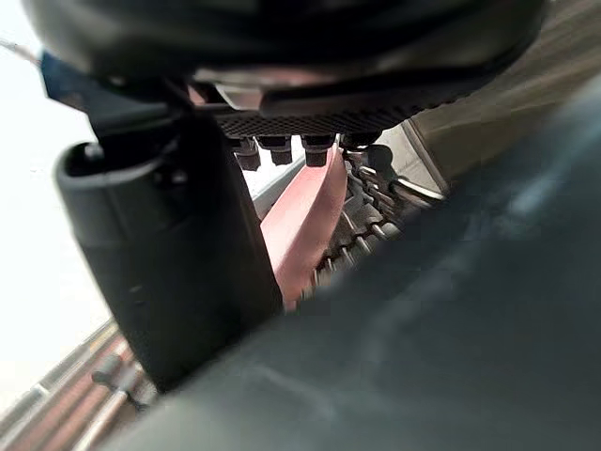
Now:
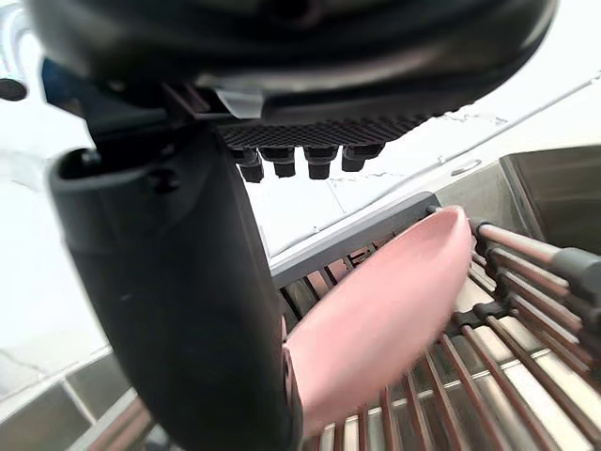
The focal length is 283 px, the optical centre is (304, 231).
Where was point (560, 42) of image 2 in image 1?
out of view
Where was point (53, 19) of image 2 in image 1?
on the gripper
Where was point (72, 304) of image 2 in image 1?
[30, 312]
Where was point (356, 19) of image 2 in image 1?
on the gripper
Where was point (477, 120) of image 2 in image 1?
hidden
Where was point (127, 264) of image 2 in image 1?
on the gripper
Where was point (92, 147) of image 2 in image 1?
on the gripper
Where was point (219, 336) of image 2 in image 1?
on the gripper
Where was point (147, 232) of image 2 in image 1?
on the gripper
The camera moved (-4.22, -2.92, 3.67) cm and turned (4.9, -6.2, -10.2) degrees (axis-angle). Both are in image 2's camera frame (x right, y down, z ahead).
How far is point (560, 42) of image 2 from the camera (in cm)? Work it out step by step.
In image 1: out of view, so can't triangulate
Depth ≈ 34.4 cm
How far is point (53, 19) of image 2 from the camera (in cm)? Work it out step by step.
In image 1: it moves with the camera, so can't triangulate
Depth ≈ 3.9 cm
